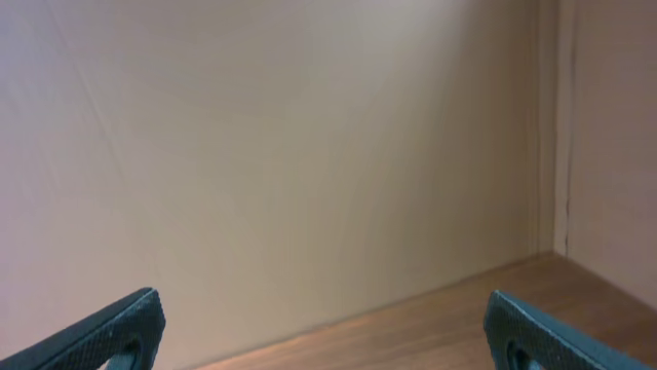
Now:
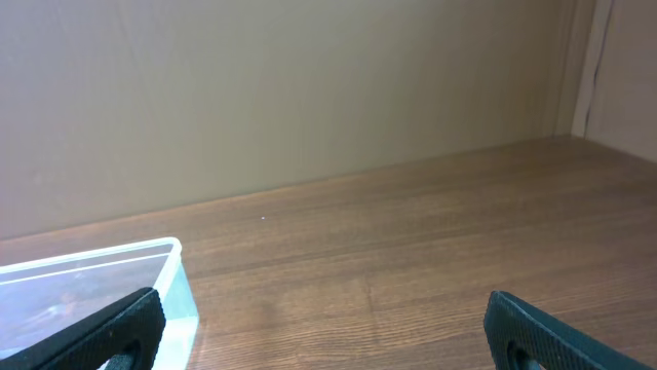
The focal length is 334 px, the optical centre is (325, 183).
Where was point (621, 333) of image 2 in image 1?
out of view
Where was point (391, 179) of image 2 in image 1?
[397, 322]
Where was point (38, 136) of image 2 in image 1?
[56, 324]
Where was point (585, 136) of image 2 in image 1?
[566, 255]
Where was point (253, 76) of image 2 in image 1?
[261, 248]
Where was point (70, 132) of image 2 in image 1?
hidden
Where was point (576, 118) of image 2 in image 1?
[556, 238]
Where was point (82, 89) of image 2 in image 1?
[101, 280]
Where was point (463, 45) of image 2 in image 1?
[448, 196]
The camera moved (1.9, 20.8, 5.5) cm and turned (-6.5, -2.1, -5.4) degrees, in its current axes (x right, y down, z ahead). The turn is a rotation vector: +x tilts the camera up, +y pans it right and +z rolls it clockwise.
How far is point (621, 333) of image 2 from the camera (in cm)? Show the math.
In image 1: out of view, so can't triangulate
Estimated depth ≈ 26.5 cm
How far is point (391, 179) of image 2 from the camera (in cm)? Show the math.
In image 1: (397, 322)
Lens distortion: small
Without the rotation = (397, 322) rotated by (6.5, 2.1, 5.4) degrees = (395, 287)
Disparity in y = 287 - 179 = 108 px
Pixels from centre = 287 - 183 = 104 px
Depth = (focal length * move down - pixels from centre * move ahead) / disparity = (334 * 20.8 - 104 * 5.5) / 108 = (6947.2 - 572) / 108 = 6375.2 / 108 = 59.0 cm
